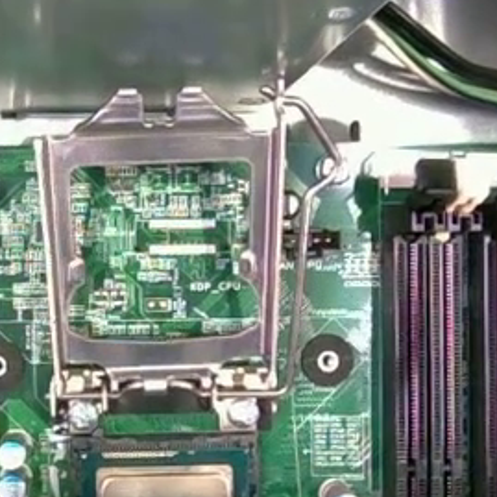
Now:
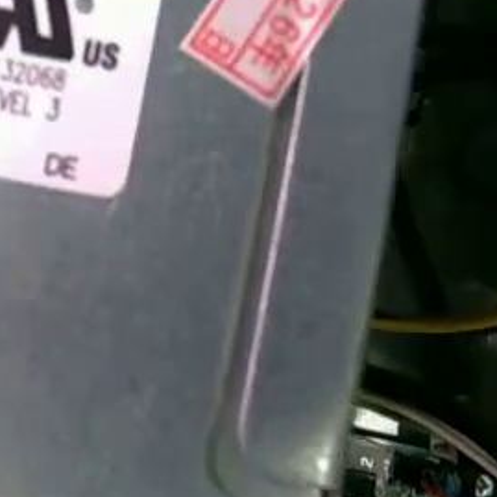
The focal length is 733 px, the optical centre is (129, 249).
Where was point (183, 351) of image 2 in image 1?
out of view
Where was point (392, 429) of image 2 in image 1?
out of view
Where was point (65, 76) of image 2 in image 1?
out of view
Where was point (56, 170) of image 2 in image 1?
out of view
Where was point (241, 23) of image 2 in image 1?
out of view
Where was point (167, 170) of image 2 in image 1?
out of view
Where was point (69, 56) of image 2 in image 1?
out of view
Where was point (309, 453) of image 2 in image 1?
out of view
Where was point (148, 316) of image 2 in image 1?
out of view
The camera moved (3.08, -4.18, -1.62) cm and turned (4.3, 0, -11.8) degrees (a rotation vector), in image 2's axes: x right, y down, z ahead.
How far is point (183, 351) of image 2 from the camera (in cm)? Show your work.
In image 1: out of view, so can't triangulate
Depth by eye ≈ 4.4 cm
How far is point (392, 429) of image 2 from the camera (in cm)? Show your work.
In image 1: out of view, so can't triangulate
Depth by eye ≈ 18.9 cm
